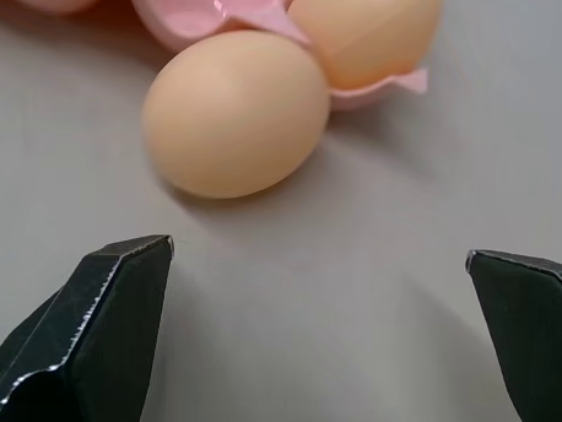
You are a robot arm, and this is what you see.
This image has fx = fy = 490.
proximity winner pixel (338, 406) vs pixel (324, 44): pixel (338, 406)
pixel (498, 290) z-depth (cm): 9.0
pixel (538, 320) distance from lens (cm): 7.6
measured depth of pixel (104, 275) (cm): 7.0
